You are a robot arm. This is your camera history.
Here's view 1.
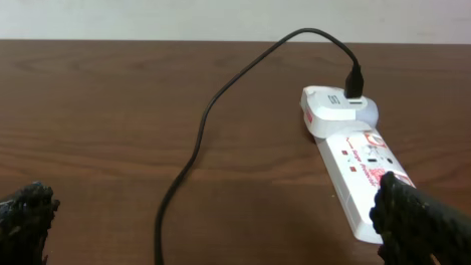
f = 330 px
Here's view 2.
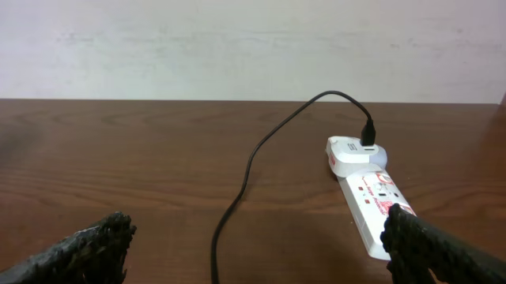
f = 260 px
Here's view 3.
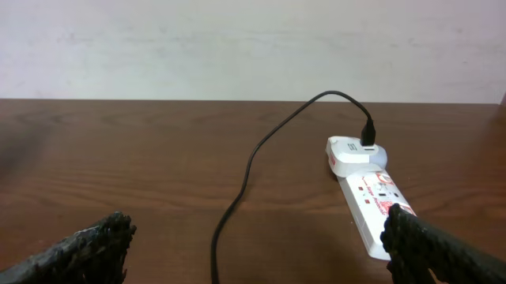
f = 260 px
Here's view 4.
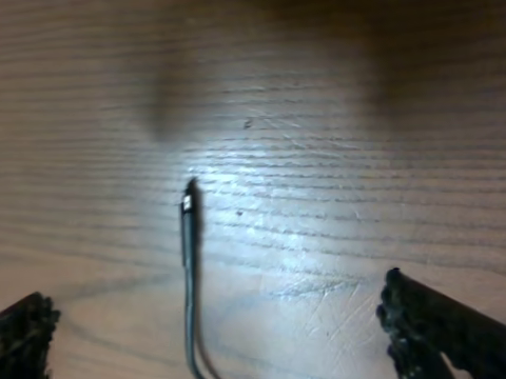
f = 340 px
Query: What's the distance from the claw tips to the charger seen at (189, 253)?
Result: 2.6 inches
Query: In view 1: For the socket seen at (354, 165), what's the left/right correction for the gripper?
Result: right 5.1 inches
